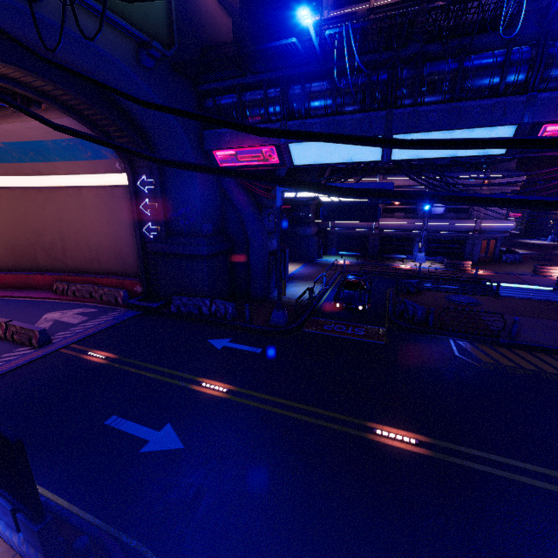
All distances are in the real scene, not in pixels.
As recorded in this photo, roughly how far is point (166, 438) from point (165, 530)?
2.51m

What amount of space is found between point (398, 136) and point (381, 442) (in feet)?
40.2

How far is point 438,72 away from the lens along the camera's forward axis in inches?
451

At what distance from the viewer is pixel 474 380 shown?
1073cm

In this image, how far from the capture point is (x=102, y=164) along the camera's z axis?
18.0 metres

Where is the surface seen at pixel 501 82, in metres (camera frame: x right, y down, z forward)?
(8.59, -7.58, 10.76)

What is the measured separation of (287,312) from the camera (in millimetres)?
16922

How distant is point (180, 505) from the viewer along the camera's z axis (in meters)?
6.33

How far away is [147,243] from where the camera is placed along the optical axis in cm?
1841

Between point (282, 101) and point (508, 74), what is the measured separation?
9.22 metres

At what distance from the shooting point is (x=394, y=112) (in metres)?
12.2

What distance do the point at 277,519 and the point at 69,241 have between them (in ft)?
76.0

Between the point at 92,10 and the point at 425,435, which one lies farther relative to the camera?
the point at 92,10

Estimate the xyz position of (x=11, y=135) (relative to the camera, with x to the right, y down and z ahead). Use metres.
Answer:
(-16.40, -8.80, 17.12)

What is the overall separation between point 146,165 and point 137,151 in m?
18.3

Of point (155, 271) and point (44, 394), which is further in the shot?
point (155, 271)

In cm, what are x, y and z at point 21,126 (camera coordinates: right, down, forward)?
(-1493, -882, 1617)

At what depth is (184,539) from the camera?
5.69m

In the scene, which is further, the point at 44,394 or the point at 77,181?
the point at 77,181

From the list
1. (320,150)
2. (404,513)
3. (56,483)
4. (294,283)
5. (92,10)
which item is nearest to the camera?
(404,513)

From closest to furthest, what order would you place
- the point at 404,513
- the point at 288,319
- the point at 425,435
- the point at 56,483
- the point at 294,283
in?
the point at 404,513 → the point at 56,483 → the point at 425,435 → the point at 288,319 → the point at 294,283

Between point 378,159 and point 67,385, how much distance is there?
653 inches

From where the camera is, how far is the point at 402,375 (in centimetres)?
1107
